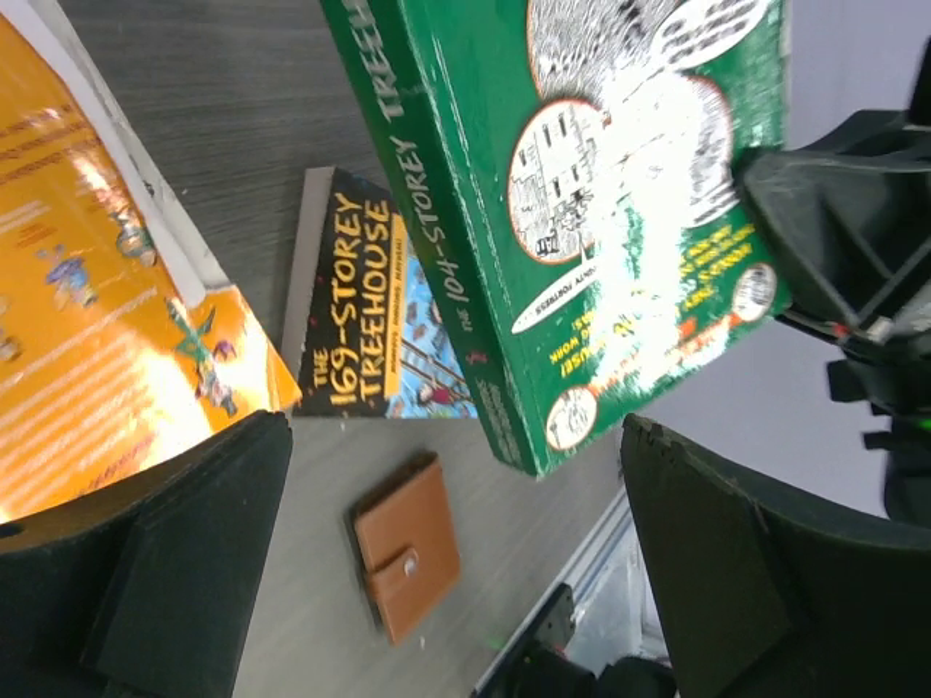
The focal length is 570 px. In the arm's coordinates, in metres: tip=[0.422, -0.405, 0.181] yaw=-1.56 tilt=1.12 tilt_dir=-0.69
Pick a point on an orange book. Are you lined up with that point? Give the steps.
Orange book: at (134, 355)
Spot straight below the gripper: (175, 371)
Error right in the image ≈ -0.016 m
Error up in the image ≈ 0.008 m
Image right, in the arm's axes = (cos(yaw), sin(yaw)) = (cos(-1.56), sin(-1.56)) = (0.011, -1.000)
Image up, in the arm's axes = (-sin(yaw), cos(yaw)) = (1.000, 0.011)
Move = error right × image right + error up × image up = -0.016 × (0.011, -1.000) + 0.008 × (1.000, 0.011) = (0.008, 0.016) m
Goal = tip + move = (0.422, -0.405) + (0.008, 0.016) = (0.430, -0.389) m
Length of the move = √(0.008² + 0.016²) = 0.018 m
Lined up (within 0.02 m)? 0.018 < 0.02, so yes
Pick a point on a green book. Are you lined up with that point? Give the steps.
Green book: at (560, 138)
Spot straight below the gripper: (175, 371)
Error right in the image ≈ 0.026 m
Error up in the image ≈ 0.074 m
Image right, in the arm's axes = (cos(yaw), sin(yaw)) = (cos(-1.56), sin(-1.56)) = (0.011, -1.000)
Image up, in the arm's axes = (-sin(yaw), cos(yaw)) = (1.000, 0.011)
Move = error right × image right + error up × image up = 0.026 × (0.011, -1.000) + 0.074 × (1.000, 0.011) = (0.074, -0.025) m
Goal = tip + move = (0.422, -0.405) + (0.074, -0.025) = (0.496, -0.430) m
Length of the move = √(0.074² + (-0.025)²) = 0.078 m
Lined up (within 0.02 m)? 0.078 ≥ 0.02, so no
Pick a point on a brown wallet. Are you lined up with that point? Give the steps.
Brown wallet: at (405, 534)
Spot straight below the gripper: (175, 371)
Error right in the image ≈ 0.145 m
Error up in the image ≈ -0.126 m
Image right, in the arm's axes = (cos(yaw), sin(yaw)) = (cos(-1.56), sin(-1.56)) = (0.011, -1.000)
Image up, in the arm's axes = (-sin(yaw), cos(yaw)) = (1.000, 0.011)
Move = error right × image right + error up × image up = 0.145 × (0.011, -1.000) + (-0.126) × (1.000, 0.011) = (-0.124, -0.146) m
Goal = tip + move = (0.422, -0.405) + (-0.124, -0.146) = (0.298, -0.551) m
Length of the move = √((-0.124)² + (-0.146)²) = 0.192 m
Lined up (within 0.02 m)? 0.192 ≥ 0.02, so no
